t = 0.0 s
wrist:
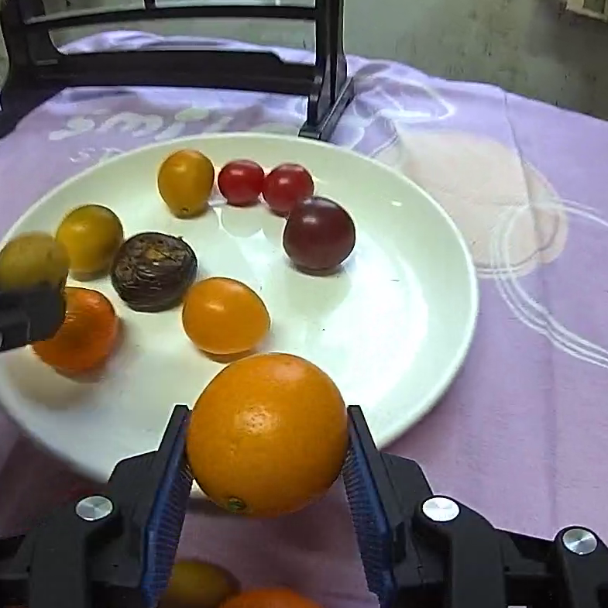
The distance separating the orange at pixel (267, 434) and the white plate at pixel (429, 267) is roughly 17.8 centimeters.
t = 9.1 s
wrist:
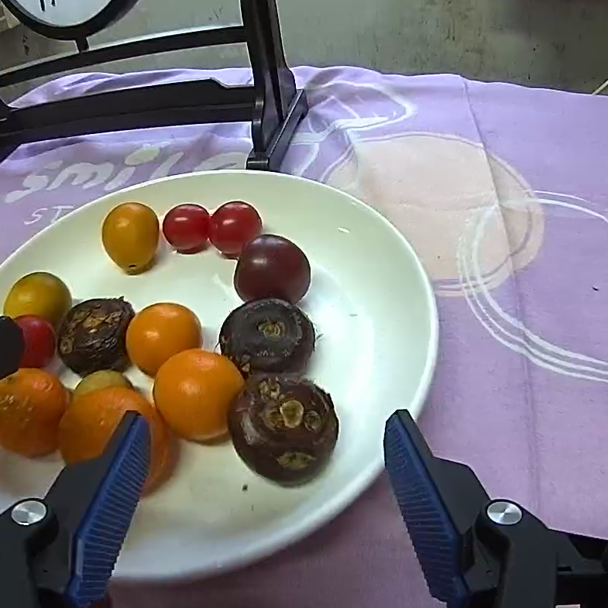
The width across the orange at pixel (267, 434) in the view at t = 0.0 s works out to 3.6 centimeters.
